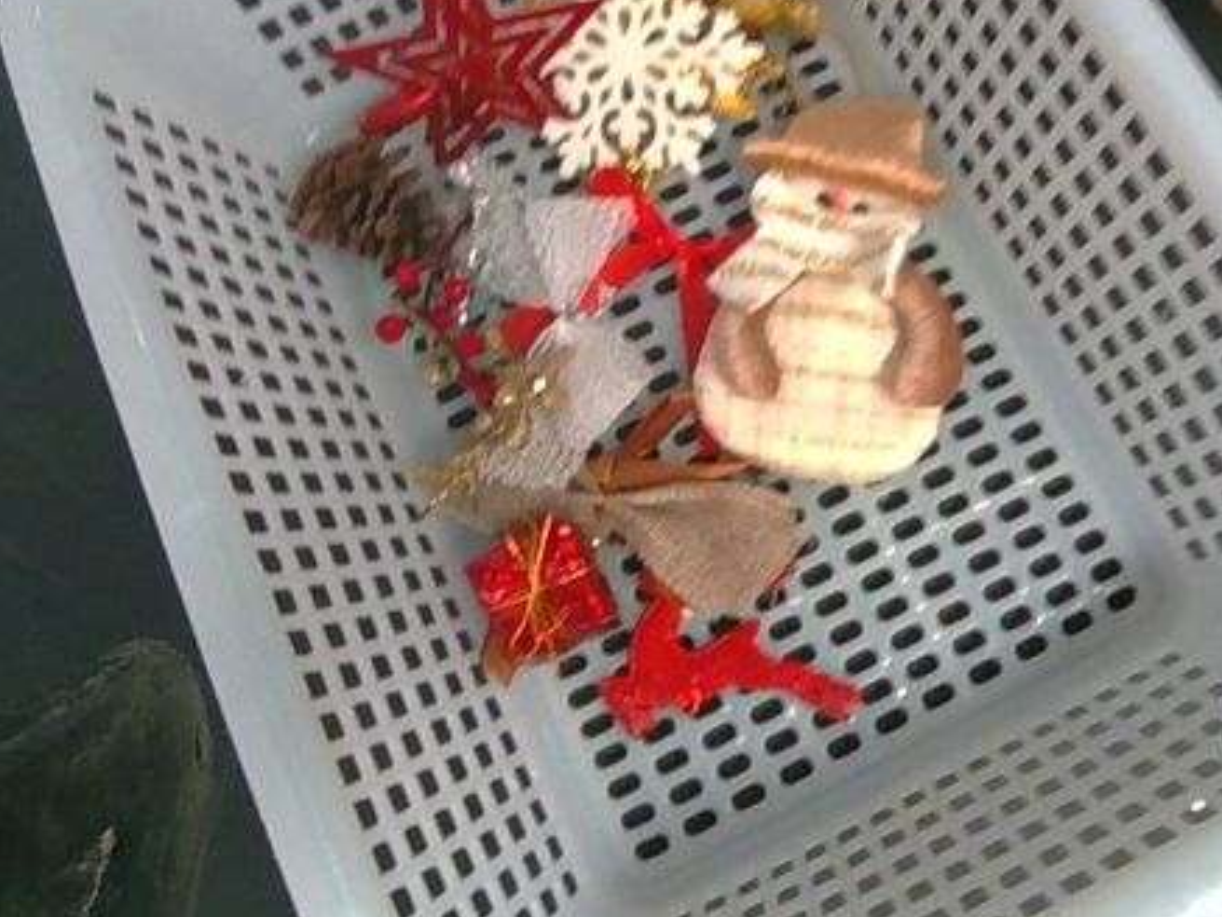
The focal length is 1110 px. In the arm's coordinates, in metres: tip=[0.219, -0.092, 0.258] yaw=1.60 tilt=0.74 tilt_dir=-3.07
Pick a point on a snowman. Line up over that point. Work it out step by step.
Snowman: at (829, 373)
Spot straight below the gripper: (760, 676)
Error right in the picture ≈ 0.022 m
Error up in the picture ≈ 0.089 m
Picture right, in the arm's axes = (cos(yaw), sin(yaw)) = (cos(1.60), sin(1.60)) = (-0.029, 1.000)
Picture up, in the arm's axes = (-sin(yaw), cos(yaw)) = (-1.000, -0.029)
Move = error right × picture right + error up × picture up = 0.022 × (-0.029, 1.000) + 0.089 × (-1.000, -0.029) = (-0.090, 0.019) m
Target = tip + move = (0.219, -0.092) + (-0.090, 0.019) = (0.129, -0.073) m
Length of the move = √((-0.090)² + 0.019²) = 0.092 m
Lined up to begin with (within 0.02 m)? 0.092 ≥ 0.02, so no
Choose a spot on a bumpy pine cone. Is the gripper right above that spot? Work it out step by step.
Bumpy pine cone: at (362, 199)
Spot straight below the gripper: (760, 676)
Error right in the picture ≈ -0.123 m
Error up in the picture ≈ 0.142 m
Picture right, in the arm's axes = (cos(yaw), sin(yaw)) = (cos(1.60), sin(1.60)) = (-0.029, 1.000)
Picture up, in the arm's axes = (-sin(yaw), cos(yaw)) = (-1.000, -0.029)
Move = error right × picture right + error up × picture up = -0.123 × (-0.029, 1.000) + 0.142 × (-1.000, -0.029) = (-0.138, -0.127) m
Target = tip + move = (0.219, -0.092) + (-0.138, -0.127) = (0.081, -0.219) m
Length of the move = √((-0.138)² + (-0.127)²) = 0.188 m
Lined up (within 0.02 m)? 0.188 ≥ 0.02, so no
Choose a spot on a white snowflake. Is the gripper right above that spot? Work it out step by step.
White snowflake: at (641, 74)
Spot straight below the gripper: (760, 676)
Error right in the picture ≈ -0.037 m
Error up in the picture ≈ 0.190 m
Picture right, in the arm's axes = (cos(yaw), sin(yaw)) = (cos(1.60), sin(1.60)) = (-0.029, 1.000)
Picture up, in the arm's axes = (-sin(yaw), cos(yaw)) = (-1.000, -0.029)
Move = error right × picture right + error up × picture up = -0.037 × (-0.029, 1.000) + 0.190 × (-1.000, -0.029) = (-0.189, -0.043) m
Target = tip + move = (0.219, -0.092) + (-0.189, -0.043) = (0.030, -0.135) m
Length of the move = √((-0.189)² + (-0.043)²) = 0.194 m
Lined up (within 0.02 m)? 0.194 ≥ 0.02, so no
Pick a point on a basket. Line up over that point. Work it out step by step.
Basket: at (1189, 459)
Spot straight below the gripper: (760, 676)
Error right in the picture ≈ 0.121 m
Error up in the picture ≈ 0.058 m
Picture right, in the arm's axes = (cos(yaw), sin(yaw)) = (cos(1.60), sin(1.60)) = (-0.029, 1.000)
Picture up, in the arm's axes = (-sin(yaw), cos(yaw)) = (-1.000, -0.029)
Move = error right × picture right + error up × picture up = 0.121 × (-0.029, 1.000) + 0.058 × (-1.000, -0.029) = (-0.062, 0.119) m
Target = tip + move = (0.219, -0.092) + (-0.062, 0.119) = (0.157, 0.027) m
Length of the move = √((-0.062)² + 0.119²) = 0.134 m
Lined up to begin with (within 0.02 m)? 0.134 ≥ 0.02, so no
